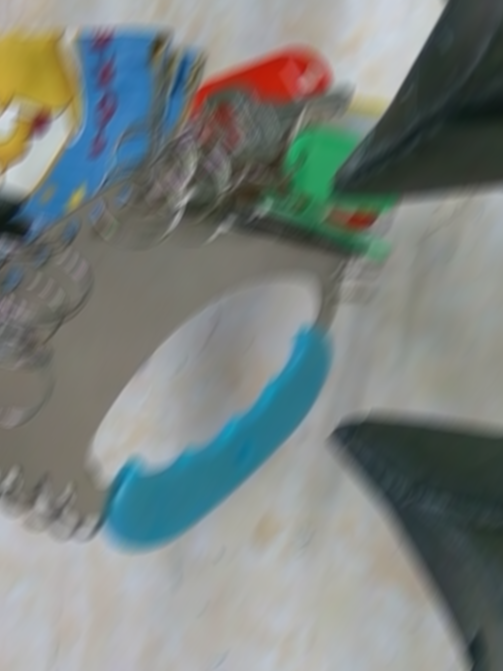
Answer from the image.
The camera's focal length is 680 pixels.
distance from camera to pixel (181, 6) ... 401mm.
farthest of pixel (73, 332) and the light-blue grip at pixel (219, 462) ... The light-blue grip at pixel (219, 462).
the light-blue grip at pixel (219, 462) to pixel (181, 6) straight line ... 300mm.
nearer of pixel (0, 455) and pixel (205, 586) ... Pixel (0, 455).
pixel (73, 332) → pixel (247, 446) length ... 81mm.
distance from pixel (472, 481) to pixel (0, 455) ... 123mm.
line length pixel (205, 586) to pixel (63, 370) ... 250mm.
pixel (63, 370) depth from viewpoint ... 175mm.
